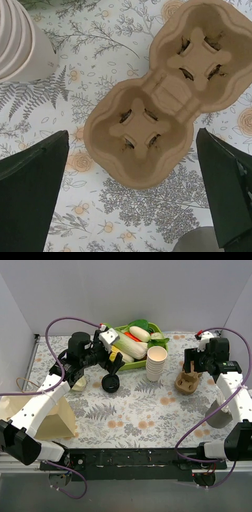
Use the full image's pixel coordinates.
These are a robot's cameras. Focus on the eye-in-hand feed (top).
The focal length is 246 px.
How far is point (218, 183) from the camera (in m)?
0.114
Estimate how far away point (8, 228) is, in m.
0.080
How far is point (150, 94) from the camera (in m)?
0.261
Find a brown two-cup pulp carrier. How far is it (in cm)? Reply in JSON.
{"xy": [175, 90], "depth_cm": 25.4}
